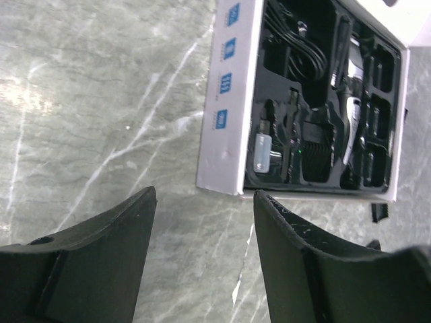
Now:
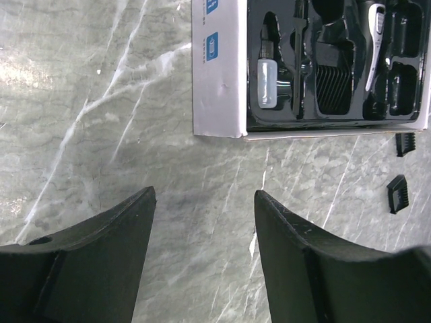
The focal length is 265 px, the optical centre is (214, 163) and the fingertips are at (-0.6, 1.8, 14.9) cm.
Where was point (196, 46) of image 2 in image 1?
[207, 115]
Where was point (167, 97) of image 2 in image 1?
[178, 153]
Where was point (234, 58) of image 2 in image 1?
[239, 131]
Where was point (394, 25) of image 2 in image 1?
[368, 113]
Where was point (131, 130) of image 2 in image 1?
[145, 177]
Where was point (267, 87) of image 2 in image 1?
[262, 156]
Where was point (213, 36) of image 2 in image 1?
[223, 111]
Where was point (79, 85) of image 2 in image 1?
[111, 136]
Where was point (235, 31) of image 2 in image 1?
[241, 112]
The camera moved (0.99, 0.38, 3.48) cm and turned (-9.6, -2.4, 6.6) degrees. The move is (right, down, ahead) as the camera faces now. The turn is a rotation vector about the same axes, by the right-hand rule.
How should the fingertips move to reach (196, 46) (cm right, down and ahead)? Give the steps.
Same point in image 1: (207, 115)
Lens distortion: small
Without the rotation = (207, 115) rotated by (9.6, 2.4, -6.6) degrees = (210, 68)
Disparity in y = 68 - 46 = 22 px
Pixels from centre = 68 - 163 = -95 px
Depth = (focal length · move down - pixels from centre · move ahead) / disparity = (265 · 0.38 - (-95) · 3.48) / 22 = (100.7 - (-330.6)) / 22 = 431.3 / 22 = 19.6 cm
Right of the camera ≈ -1.4 cm
Down from the camera ≈ -8.8 cm
Offset = (right, down, depth) - fingertips = (-1.4, -8.8, 19.6) - (-0.6, 1.8, 14.9) = (-0.8, -10.6, 4.7) cm
If I closed now, would that point be between the fingertips? no
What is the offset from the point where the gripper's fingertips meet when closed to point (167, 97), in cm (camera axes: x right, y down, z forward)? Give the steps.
Same point in image 1: (178, 153)
Lens distortion: small
Without the rotation = (178, 153) rotated by (9.6, 2.4, -6.6) degrees = (185, 112)
Disparity in x = 185 - 167 = 18 px
Pixels from centre = 185 - 214 = -29 px
Depth = (focal length · move right - pixels from centre · move ahead) / disparity = (265 · 0.99 - (-29) · 3.48) / 18 = (262.35 - (-100.92)) / 18 = 363.27 / 18 = 20.2 cm
Right of the camera = (x - centre x) · depth / focal length = (167 - 214) · 20.2 / 265 = -3.6 cm
Down from the camera = (y - centre y) · depth / focal length = (97 - 163) · 20.2 / 265 = -5.0 cm
Offset = (right, down, depth) - fingertips = (-3.6, -5.0, 20.2) - (-0.6, 1.8, 14.9) = (-3.0, -6.8, 5.3) cm
If I closed now, would that point be between the fingertips? no
